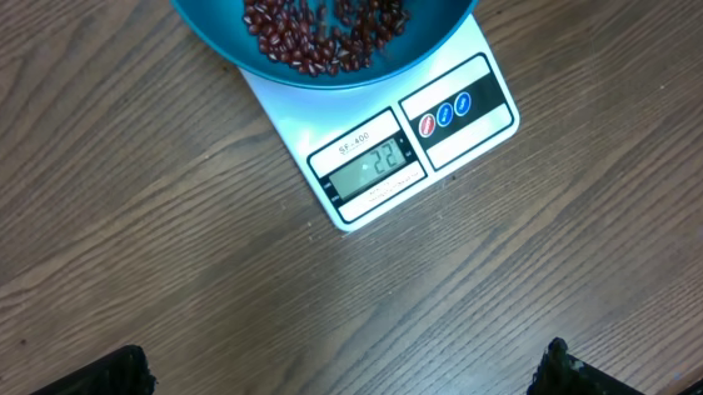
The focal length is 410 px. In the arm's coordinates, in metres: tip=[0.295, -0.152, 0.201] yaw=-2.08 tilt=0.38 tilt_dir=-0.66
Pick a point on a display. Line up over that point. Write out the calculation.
Display: pixel (383, 160)
Where the gripper would land: (331, 248)
Offset right in the picture ≈ 0.035 m
Offset up in the picture ≈ 0.065 m
Picture right, in the arm's axes = (cos(yaw), sin(yaw)) = (cos(-2.08), sin(-2.08)) = (-0.487, -0.873)
Picture up, in the arm's axes = (-sin(yaw), cos(yaw)) = (0.873, -0.487)
Move = offset right × picture right + offset up × picture up = 0.035 × (-0.487, -0.873) + 0.065 × (0.873, -0.487) = (0.040, -0.062) m
Goal = tip + move = (0.295, -0.152) + (0.040, -0.062) = (0.335, -0.214) m
Length of the move = √(0.040² + (-0.062)²) = 0.074 m
Lined up already (within 0.02 m)? 0.074 ≥ 0.02, so no
